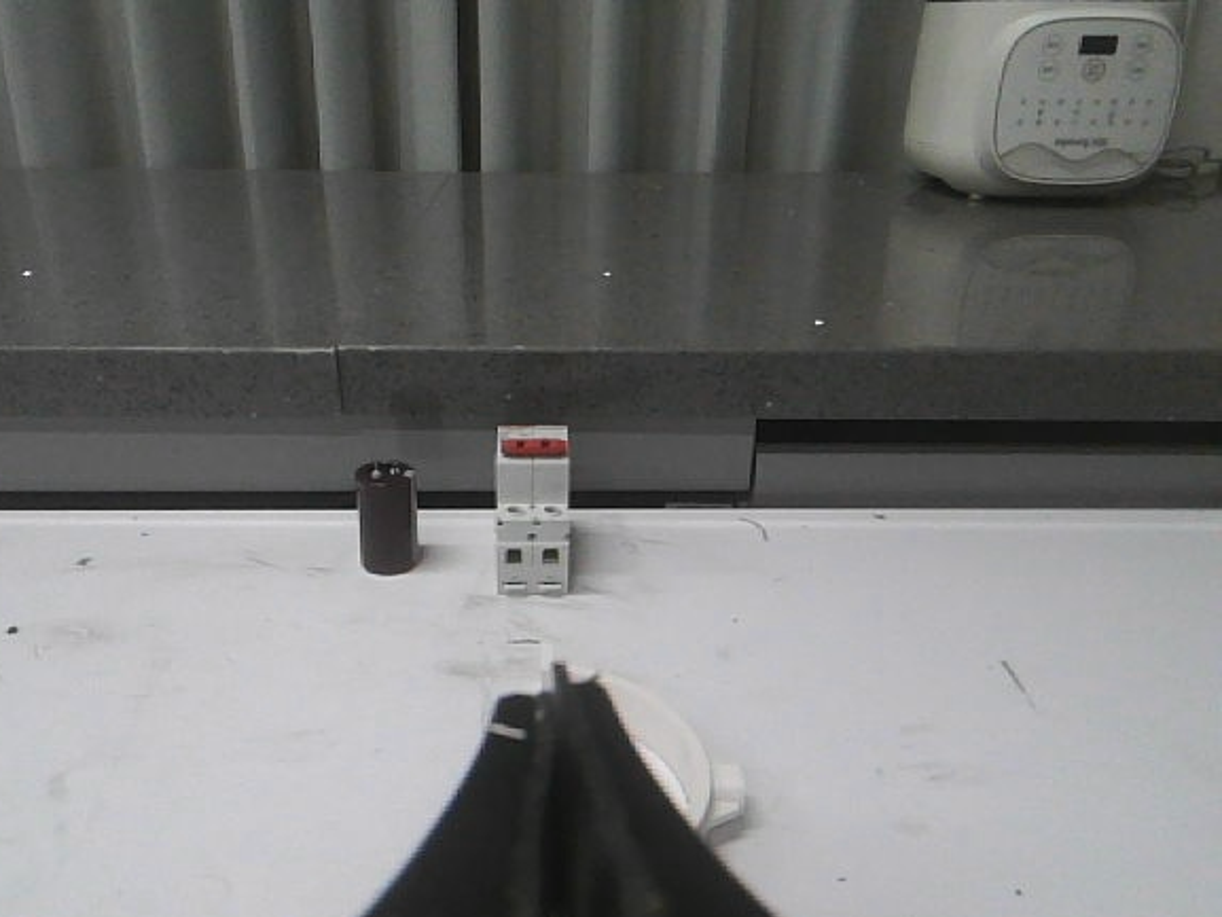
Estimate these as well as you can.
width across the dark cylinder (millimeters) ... 28
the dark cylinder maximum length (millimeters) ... 57
